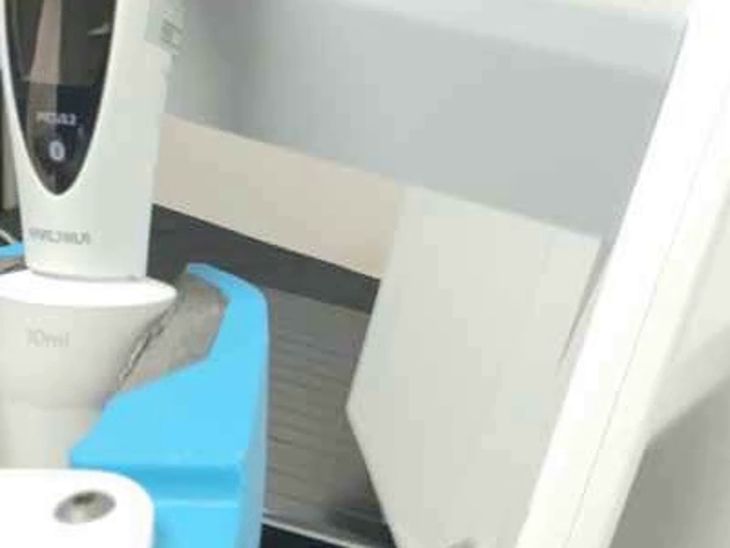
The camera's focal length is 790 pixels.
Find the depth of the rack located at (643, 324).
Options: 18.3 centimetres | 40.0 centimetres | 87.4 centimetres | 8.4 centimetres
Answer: 18.3 centimetres
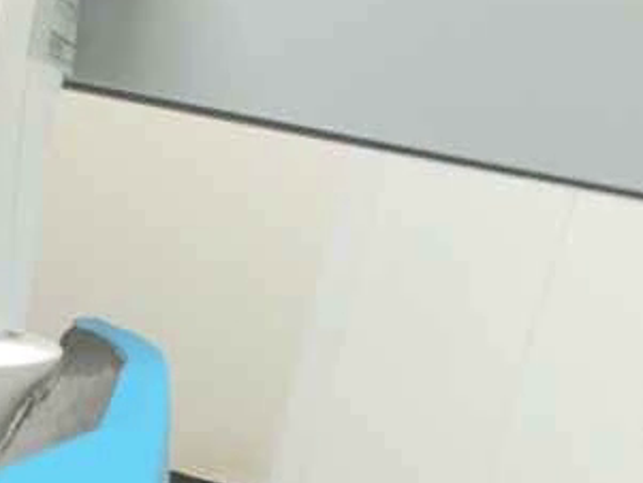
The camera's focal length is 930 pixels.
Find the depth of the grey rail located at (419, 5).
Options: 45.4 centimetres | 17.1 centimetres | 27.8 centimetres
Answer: 17.1 centimetres
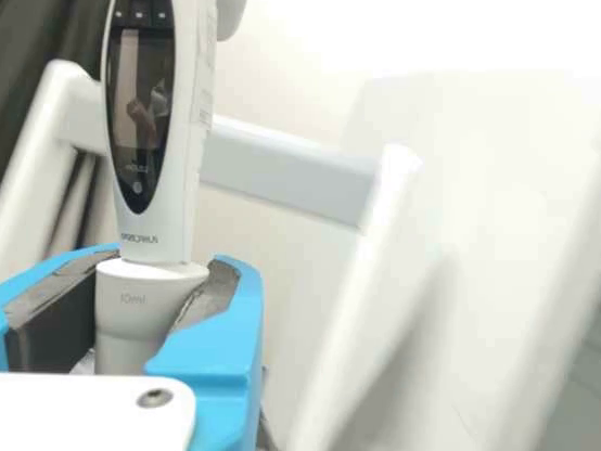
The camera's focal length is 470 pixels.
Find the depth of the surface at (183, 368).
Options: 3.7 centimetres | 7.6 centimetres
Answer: 7.6 centimetres
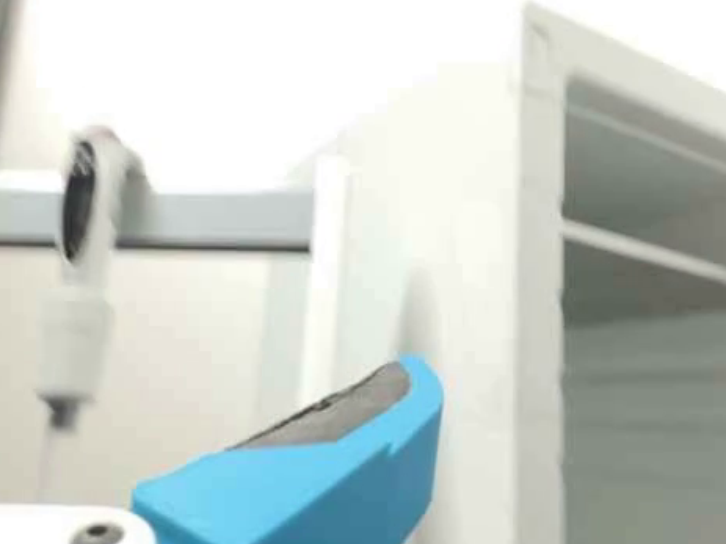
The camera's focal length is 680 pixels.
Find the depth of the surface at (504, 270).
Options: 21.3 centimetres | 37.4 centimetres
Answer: 37.4 centimetres
